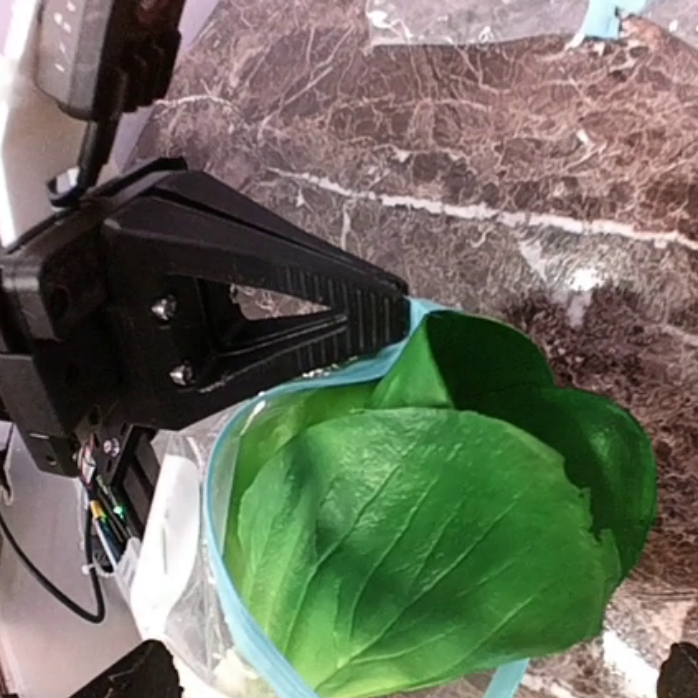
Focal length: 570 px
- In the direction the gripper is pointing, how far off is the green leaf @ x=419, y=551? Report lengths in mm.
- 27 millimeters
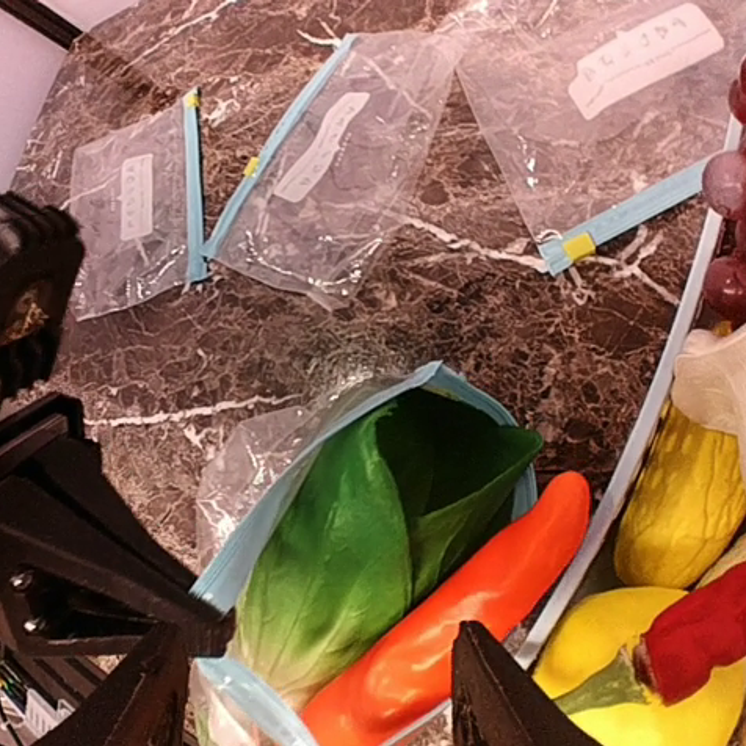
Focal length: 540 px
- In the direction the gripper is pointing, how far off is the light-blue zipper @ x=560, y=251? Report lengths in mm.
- 178 millimeters
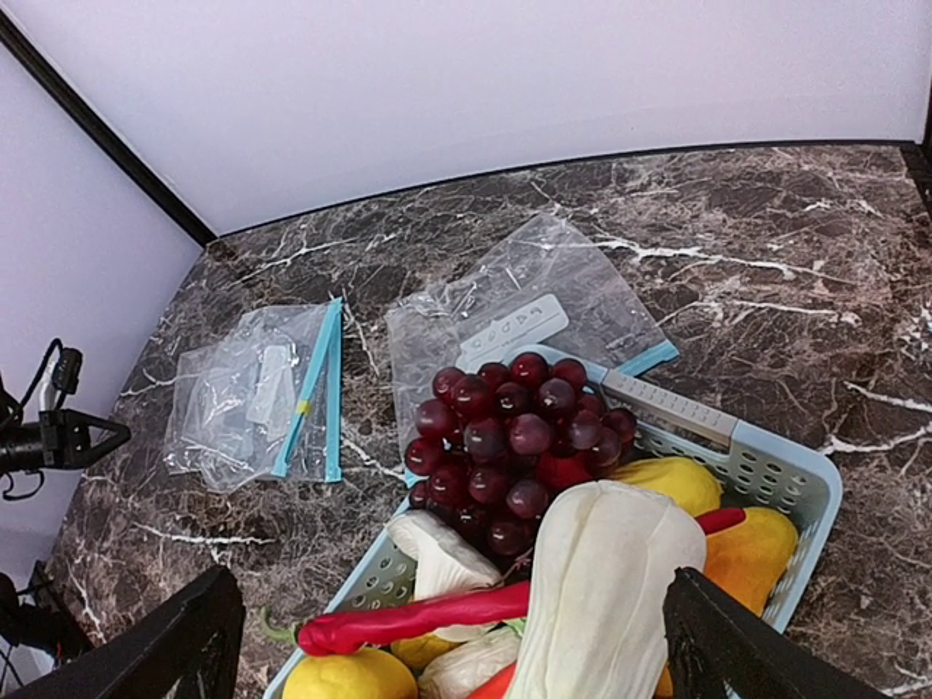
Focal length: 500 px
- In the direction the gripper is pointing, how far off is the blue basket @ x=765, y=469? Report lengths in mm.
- 109 millimeters
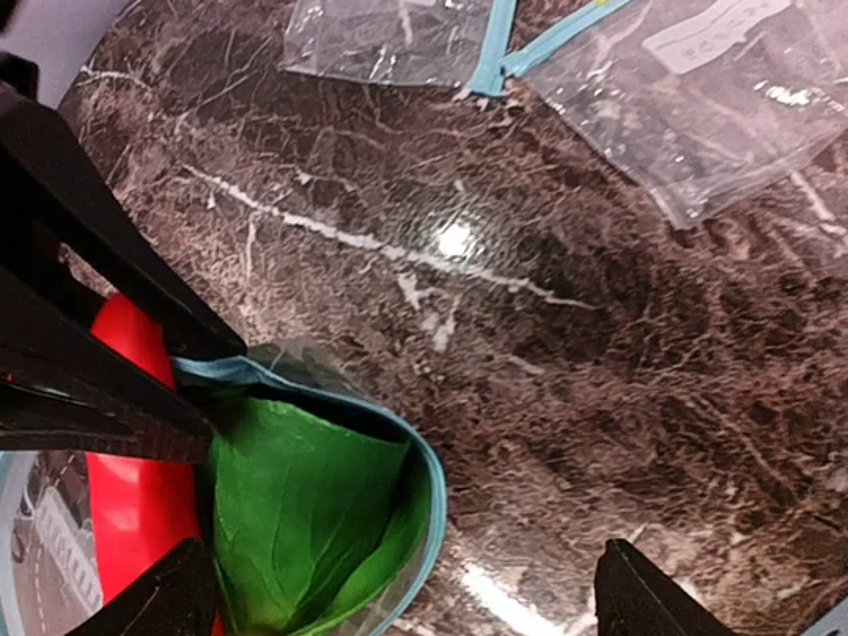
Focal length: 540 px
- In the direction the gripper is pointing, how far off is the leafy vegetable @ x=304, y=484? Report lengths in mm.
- 23 millimeters
